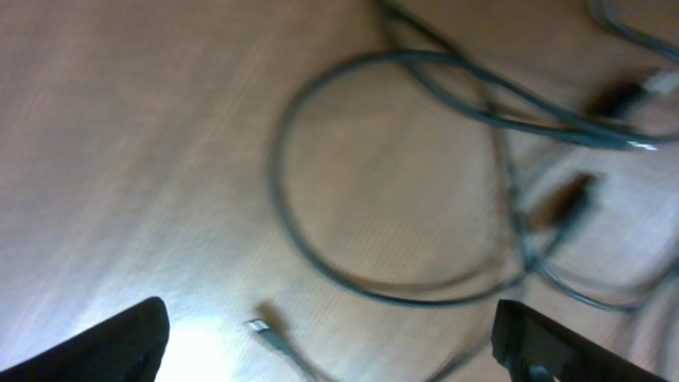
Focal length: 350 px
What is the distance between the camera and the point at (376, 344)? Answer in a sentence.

The distance from the camera to the point at (376, 344) is 18.8 centimeters.

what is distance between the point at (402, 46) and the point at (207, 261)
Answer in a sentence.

The distance of the point at (402, 46) from the point at (207, 261) is about 14.2 centimeters.

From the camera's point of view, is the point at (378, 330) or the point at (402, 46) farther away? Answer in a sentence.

Between the point at (378, 330) and the point at (402, 46), the one that lies farther from the camera is the point at (378, 330).

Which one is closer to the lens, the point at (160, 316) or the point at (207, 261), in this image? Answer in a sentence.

In the depth comparison of the point at (160, 316) and the point at (207, 261), the closer one is the point at (160, 316).

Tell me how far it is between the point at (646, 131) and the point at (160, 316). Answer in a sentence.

Measured in 3D, the distance from the point at (646, 131) to the point at (160, 316) is 23.1 centimeters.

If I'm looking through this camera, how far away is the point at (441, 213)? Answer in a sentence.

The distance from the camera to the point at (441, 213) is 17.6 centimeters.

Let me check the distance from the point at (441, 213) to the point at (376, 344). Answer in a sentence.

Going straight from the point at (441, 213) to the point at (376, 344) covers 8.0 centimeters.

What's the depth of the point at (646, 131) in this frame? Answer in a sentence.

The point at (646, 131) is at a depth of 17.4 centimeters.

